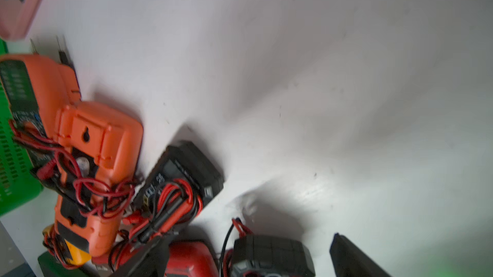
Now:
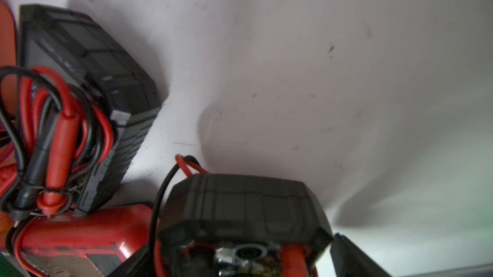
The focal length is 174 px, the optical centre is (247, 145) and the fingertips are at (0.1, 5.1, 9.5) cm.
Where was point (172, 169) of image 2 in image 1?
[230, 227]
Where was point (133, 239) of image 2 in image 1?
[198, 265]
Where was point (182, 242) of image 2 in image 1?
[240, 270]
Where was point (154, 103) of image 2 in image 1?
[221, 188]
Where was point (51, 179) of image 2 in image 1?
[164, 227]
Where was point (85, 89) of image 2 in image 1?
[193, 185]
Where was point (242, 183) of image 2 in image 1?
[270, 241]
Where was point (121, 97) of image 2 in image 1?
[209, 189]
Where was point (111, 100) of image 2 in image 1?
[205, 191]
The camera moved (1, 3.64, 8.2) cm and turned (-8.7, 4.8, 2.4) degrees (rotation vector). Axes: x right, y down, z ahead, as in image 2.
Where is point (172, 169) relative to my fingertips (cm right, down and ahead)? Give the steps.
Match in image 1: (230, 227)
Lens distortion: small
With the camera's turn undone = (230, 227) rotated by (8.7, -4.8, -2.4) degrees = (219, 198)
Parallax in x = 219 - 172 = 47 px
Pixels from centre = 219 - 247 = -28 px
Depth = (focal length * move right - pixels from centre * move ahead) / parallax = (174 * 1 - (-28) * 8.2) / 47 = (174 - (-229.6)) / 47 = 403.6 / 47 = 8.6 cm
Right of the camera = (x - centre x) * depth / focal length = (172 - 247) * 8.6 / 174 = -3.7 cm
Down from the camera = (y - centre y) * depth / focal length = (169 - 145) * 8.6 / 174 = 1.2 cm
From the fingertips = (right, down, depth) - fingertips = (-3.7, 1.2, 8.6) - (0.1, 5.1, 9.5) = (-3.8, -3.9, -0.9) cm
Is that point where the fingertips would close? no
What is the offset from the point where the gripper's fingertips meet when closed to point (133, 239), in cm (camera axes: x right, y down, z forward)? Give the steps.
Match in image 1: (198, 265)
Lens distortion: small
With the camera's turn undone = (198, 265) rotated by (8.7, -4.8, -2.4) degrees = (191, 234)
Parallax in x = 191 - 133 = 58 px
Pixels from centre = 191 - 247 = -56 px
Depth = (focal length * move right - pixels from centre * move ahead) / parallax = (174 * 1 - (-56) * 8.2) / 58 = (174 - (-459.2)) / 58 = 633.2 / 58 = 10.9 cm
Right of the camera: about -7.2 cm
Down from the camera: about 5.6 cm
From the fingertips = (right, down, depth) - fingertips = (-7.2, 5.6, 10.9) - (0.1, 5.1, 9.5) = (-7.3, 0.5, 1.4) cm
Is that point where the fingertips would close? no
